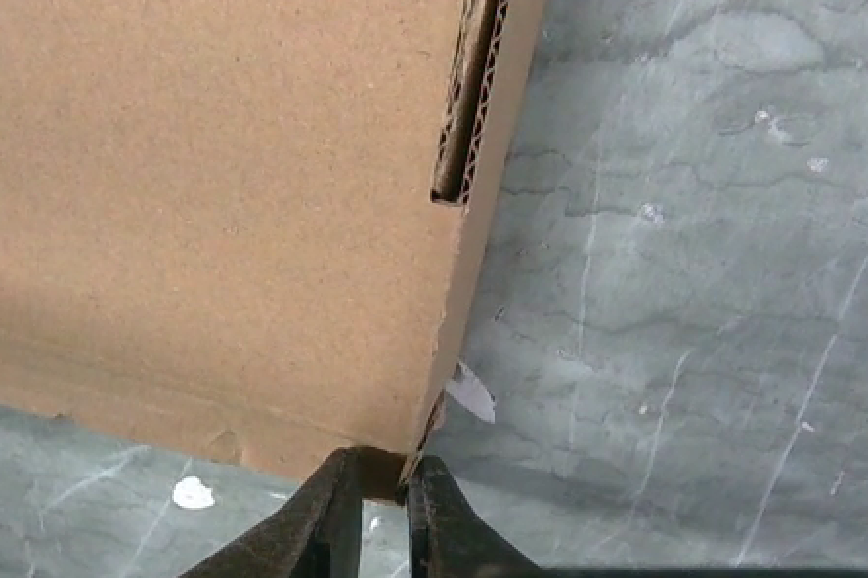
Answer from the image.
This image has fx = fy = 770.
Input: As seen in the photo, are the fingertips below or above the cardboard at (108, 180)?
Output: Below
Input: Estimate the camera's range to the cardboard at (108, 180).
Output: About 14.3 cm
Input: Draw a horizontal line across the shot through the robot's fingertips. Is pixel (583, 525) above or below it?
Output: Below
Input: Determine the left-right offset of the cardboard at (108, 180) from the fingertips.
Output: 5.5 cm to the left
